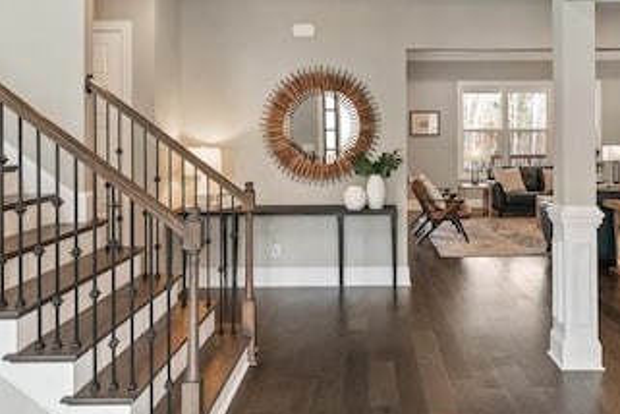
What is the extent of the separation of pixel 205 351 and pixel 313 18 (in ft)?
11.1

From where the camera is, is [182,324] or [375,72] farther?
[375,72]

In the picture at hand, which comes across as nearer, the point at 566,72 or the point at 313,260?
the point at 566,72

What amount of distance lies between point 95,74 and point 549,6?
13.6ft

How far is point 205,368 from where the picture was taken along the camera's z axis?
12.4 feet

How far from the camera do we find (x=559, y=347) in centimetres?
410

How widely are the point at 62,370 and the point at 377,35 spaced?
4220 millimetres

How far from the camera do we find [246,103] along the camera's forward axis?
6327mm

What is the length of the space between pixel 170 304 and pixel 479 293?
296 centimetres

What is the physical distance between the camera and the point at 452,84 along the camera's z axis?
12.0 meters

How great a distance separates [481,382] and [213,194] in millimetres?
3362

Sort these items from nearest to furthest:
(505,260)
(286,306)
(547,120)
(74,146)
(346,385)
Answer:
(74,146)
(346,385)
(286,306)
(505,260)
(547,120)

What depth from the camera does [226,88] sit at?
20.7ft

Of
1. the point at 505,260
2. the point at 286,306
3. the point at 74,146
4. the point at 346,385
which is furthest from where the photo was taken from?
the point at 505,260

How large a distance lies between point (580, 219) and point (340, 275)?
8.75ft

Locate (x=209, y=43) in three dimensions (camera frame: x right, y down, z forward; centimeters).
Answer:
(-94, -154, 628)

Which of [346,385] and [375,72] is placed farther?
[375,72]

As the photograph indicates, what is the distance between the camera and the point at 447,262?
7415 mm

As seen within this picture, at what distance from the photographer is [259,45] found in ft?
20.5

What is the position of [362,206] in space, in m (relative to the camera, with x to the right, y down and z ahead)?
(0.48, -0.02, 6.07)

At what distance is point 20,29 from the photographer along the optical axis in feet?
14.1

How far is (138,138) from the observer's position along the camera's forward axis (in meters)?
5.80

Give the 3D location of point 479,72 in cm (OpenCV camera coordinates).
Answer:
(313, -246, 1191)
